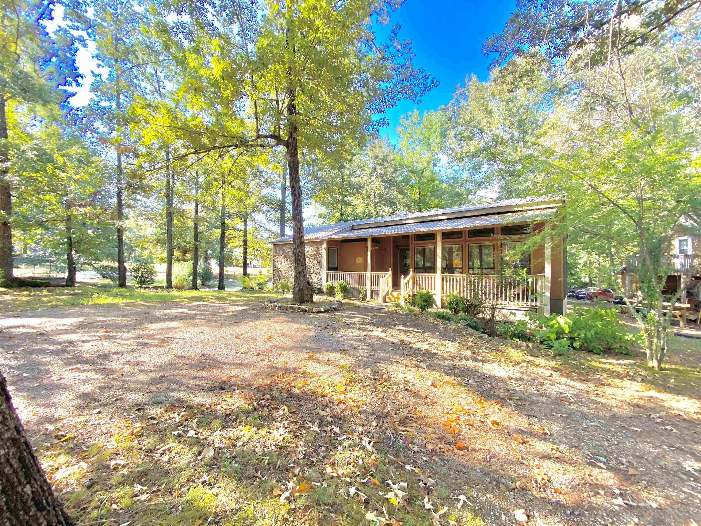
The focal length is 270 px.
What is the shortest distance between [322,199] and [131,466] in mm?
11350

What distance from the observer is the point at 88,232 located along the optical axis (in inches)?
581

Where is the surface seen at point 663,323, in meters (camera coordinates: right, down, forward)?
(5.62, 1.08, 4.88)

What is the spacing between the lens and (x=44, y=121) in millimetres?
13391

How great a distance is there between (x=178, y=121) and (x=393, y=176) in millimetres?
17920

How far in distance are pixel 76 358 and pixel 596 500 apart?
622 cm

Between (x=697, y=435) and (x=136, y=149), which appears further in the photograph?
(x=136, y=149)

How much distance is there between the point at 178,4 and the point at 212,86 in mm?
1609

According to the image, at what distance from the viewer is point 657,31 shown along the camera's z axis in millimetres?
5102

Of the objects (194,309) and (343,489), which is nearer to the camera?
(343,489)

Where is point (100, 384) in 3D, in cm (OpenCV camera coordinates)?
(-299, 145, 326)

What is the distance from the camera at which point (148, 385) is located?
3301 mm

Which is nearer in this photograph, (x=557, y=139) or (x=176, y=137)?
(x=176, y=137)

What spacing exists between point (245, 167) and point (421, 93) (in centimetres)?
727

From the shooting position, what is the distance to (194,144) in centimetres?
827

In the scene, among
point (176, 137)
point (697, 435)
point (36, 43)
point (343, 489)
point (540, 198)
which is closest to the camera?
point (343, 489)

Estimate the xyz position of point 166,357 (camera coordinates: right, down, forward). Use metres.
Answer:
(-2.86, 1.46, 4.22)

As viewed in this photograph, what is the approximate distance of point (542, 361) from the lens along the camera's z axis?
511 centimetres

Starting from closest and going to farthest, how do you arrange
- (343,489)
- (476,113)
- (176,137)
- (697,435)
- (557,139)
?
(343,489), (697,435), (176,137), (557,139), (476,113)

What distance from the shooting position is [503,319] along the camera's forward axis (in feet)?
28.1

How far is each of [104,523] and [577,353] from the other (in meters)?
7.68

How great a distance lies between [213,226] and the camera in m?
20.9

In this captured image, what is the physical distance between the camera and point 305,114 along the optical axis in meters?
8.62
